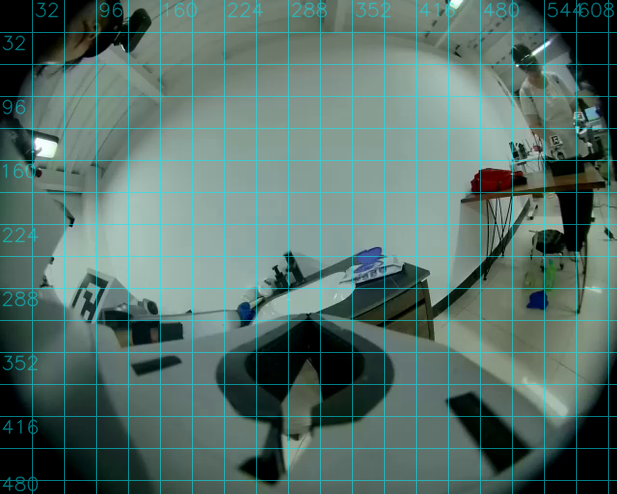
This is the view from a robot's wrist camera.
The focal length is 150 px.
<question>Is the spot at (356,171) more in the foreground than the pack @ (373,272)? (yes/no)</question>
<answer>No</answer>
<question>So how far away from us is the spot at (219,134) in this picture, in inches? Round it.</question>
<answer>29 inches from the camera.</answer>
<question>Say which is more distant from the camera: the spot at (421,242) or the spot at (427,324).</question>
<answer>Looks like the spot at (421,242).</answer>
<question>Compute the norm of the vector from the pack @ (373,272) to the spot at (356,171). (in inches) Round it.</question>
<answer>~24 inches</answer>
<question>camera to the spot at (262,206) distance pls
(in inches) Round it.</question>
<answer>Maybe 31 inches.</answer>
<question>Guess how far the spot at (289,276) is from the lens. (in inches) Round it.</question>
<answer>Approximately 30 inches.</answer>
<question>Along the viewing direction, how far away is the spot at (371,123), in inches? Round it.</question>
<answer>About 29 inches.</answer>
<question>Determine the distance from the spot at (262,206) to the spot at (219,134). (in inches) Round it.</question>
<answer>approx 24 inches</answer>
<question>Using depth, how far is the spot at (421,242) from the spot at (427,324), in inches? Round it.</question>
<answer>Close to 25 inches.</answer>
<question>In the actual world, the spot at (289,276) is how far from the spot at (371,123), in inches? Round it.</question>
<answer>Around 42 inches.</answer>
